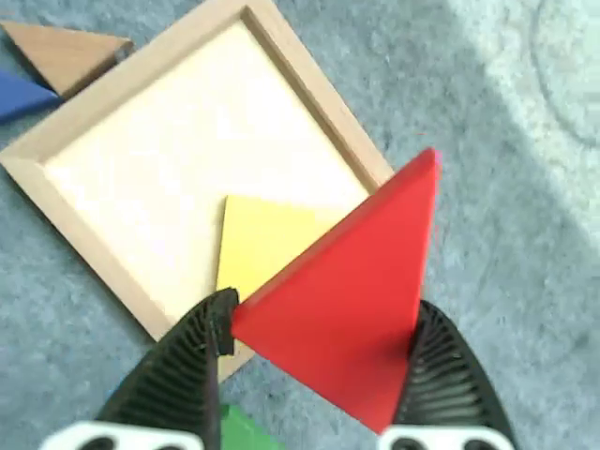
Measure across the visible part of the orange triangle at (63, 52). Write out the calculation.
Real size ≈ 2.4 cm
Endpoints: (58, 93), (67, 29)
Apparent size = √((67 − 58)² + (93 − 29)²) = 65 px
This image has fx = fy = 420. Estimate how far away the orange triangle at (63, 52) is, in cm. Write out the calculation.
Depth = focal length × real size / apparent size = 420 × 2.4 / 65 = 15.5 cm
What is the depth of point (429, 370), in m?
0.09
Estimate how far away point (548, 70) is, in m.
0.20
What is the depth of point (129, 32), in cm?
17.0
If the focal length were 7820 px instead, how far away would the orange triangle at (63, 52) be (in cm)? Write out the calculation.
Depth = focal length × real size / apparent size = 7820 × 2.4 / 65 = 288.7 cm
